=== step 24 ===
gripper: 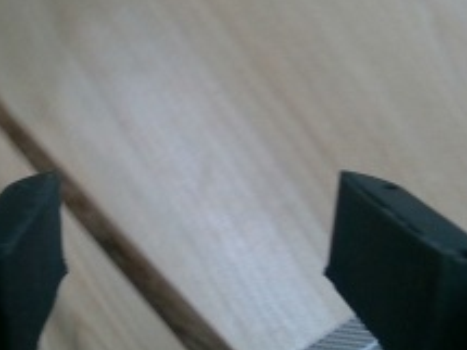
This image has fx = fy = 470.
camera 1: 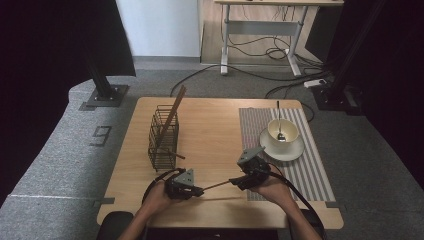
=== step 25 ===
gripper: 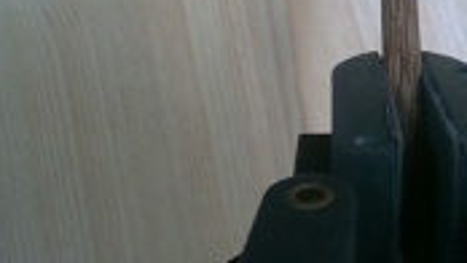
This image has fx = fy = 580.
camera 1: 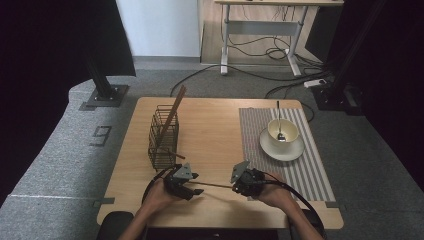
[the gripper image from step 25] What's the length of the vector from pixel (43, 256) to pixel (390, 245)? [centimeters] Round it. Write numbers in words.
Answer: twelve centimetres
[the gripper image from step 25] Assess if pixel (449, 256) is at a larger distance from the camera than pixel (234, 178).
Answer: no
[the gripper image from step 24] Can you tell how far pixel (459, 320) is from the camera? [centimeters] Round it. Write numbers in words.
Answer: seven centimetres
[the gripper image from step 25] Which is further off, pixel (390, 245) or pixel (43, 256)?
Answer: pixel (43, 256)
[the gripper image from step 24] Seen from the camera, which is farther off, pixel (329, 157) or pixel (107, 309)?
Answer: pixel (329, 157)
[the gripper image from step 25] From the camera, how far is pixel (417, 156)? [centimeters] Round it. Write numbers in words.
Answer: nine centimetres
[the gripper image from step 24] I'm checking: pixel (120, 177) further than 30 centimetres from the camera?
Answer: no
